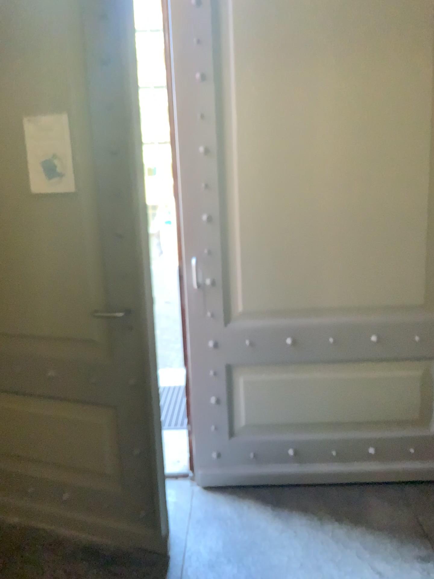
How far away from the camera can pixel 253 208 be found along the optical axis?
7.38 feet

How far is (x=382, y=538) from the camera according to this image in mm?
2078

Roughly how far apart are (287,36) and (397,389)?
67.2 inches

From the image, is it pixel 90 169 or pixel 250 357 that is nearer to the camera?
pixel 90 169

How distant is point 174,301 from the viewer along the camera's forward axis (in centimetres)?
236

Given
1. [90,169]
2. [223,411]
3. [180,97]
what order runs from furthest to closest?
[223,411] → [180,97] → [90,169]

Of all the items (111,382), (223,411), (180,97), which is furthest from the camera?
(223,411)

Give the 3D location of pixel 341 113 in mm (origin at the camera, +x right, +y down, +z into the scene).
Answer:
(551, -748, 2152)

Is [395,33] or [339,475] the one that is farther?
[339,475]

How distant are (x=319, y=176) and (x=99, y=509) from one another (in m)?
1.78

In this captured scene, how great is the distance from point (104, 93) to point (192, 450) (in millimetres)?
1758

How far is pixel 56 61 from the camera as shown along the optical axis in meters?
1.82

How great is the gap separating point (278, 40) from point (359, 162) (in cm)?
63

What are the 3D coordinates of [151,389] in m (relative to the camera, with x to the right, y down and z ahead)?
(-0.25, 0.42, 1.92)

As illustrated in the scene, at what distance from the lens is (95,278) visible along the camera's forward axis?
6.40 feet

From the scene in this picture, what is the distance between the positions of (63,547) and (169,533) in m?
0.46

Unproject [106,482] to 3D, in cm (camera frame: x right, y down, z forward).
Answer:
(-48, 87, 214)

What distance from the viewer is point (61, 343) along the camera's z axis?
2.08 m

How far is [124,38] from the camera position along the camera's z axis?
1699 mm

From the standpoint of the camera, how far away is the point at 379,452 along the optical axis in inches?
96.6

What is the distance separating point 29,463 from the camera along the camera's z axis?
7.48 feet

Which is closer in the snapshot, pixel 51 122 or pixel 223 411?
pixel 51 122

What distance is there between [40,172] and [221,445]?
5.11 ft
